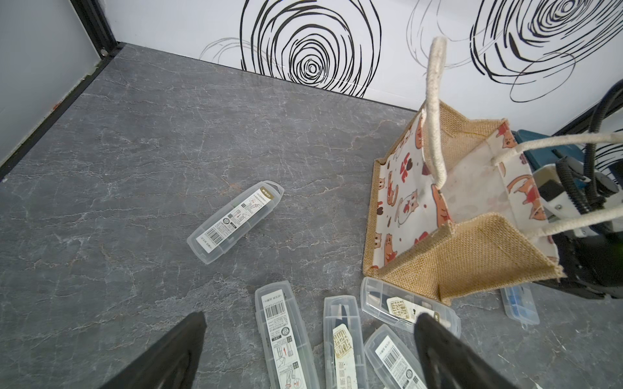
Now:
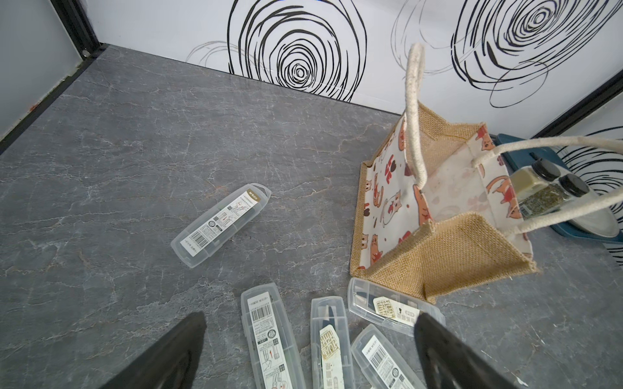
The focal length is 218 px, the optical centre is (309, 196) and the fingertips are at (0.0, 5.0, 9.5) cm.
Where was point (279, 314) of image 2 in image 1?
[293, 312]
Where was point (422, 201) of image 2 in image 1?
[440, 201]
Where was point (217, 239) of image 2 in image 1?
[231, 236]
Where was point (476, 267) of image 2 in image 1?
[495, 269]
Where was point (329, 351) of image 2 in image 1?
[342, 350]
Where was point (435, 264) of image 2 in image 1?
[451, 265]
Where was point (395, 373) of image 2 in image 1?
[409, 374]
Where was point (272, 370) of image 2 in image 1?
[285, 367]
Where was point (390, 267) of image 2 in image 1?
[404, 267]
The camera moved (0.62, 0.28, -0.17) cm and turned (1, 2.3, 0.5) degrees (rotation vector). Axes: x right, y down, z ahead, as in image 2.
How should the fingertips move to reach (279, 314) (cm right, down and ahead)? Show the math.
In image 1: (293, 312)
Lens distortion: small
Corrected for the turn = (293, 312) rotated by (-1, -2.3, -0.5) degrees = (285, 318)
Parallax in x = 285 − 279 = 6 px, too small to triangulate
Estimated depth ≈ 24.1 cm
Right of the camera ≈ -3.3 cm
Down from the camera ≈ 12.3 cm
From the fingertips = (right, down, depth) − fingertips = (-3.3, 12.3, 24.1) − (0.0, 5.0, 9.5) = (-3.3, 7.3, 14.6) cm
Between the fingers? no
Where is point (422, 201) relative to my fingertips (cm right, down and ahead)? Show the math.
In image 1: (440, 201)
Lens distortion: small
Corrected for the turn = (440, 201) rotated by (-1, -2.3, -0.5) degrees = (428, 204)
Parallax in x = 428 − 422 = 6 px, too small to triangulate
Estimated depth ≈ 21.1 cm
Right of the camera = (x − centre x) × depth / focal length = (422 − 309) × 21.1 / 218 = 10.9 cm
Down from the camera = (y − centre y) × depth / focal length = (201 − 196) × 21.1 / 218 = 0.5 cm
From the fingertips = (right, down, depth) − fingertips = (10.9, 0.5, 21.1) − (0.0, 5.0, 9.5) = (10.9, -4.5, 11.6) cm
Between the fingers? no
